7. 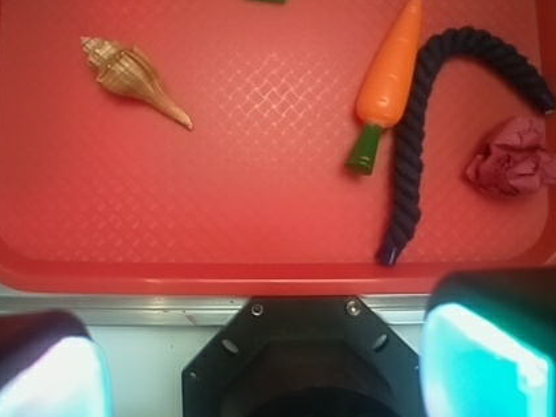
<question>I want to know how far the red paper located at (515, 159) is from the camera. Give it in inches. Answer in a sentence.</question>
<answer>In this image, the depth of the red paper located at (515, 159) is roughly 10.3 inches.</answer>
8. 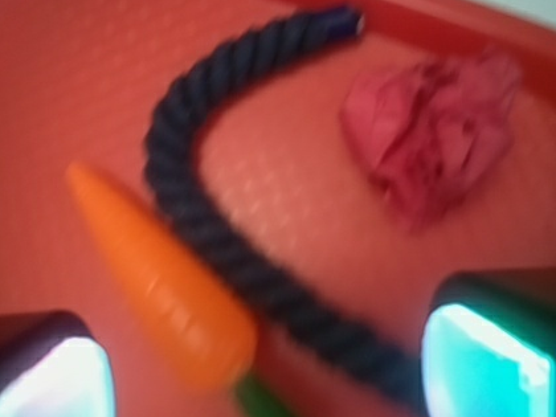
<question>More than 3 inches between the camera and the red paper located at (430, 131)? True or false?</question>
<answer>True</answer>
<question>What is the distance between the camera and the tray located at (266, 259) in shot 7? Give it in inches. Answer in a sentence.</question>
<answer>The distance from the camera to the tray located at (266, 259) in shot 7 comes out to 11.3 inches.</answer>
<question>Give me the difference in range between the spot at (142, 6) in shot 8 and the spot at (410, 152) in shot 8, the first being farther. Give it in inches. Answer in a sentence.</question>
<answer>The depth gap between the spot at (410, 152) in shot 8 and the farther spot at (142, 6) in shot 8 is 2.1 inches.</answer>
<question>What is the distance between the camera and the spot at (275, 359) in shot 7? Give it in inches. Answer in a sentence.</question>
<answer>In camera coordinates, the spot at (275, 359) in shot 7 has a depth of 9.7 inches.</answer>
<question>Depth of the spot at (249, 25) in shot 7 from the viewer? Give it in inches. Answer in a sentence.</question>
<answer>Judging by eye, the spot at (249, 25) in shot 7 is 11.3 inches from the camera.</answer>
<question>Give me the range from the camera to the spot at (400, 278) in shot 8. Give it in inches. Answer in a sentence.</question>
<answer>Judging by eye, the spot at (400, 278) in shot 8 is 5.9 inches from the camera.</answer>
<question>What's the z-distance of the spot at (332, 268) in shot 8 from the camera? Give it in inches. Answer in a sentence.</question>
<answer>The estimated depth of the spot at (332, 268) in shot 8 from the camera is 6.0 inches.</answer>
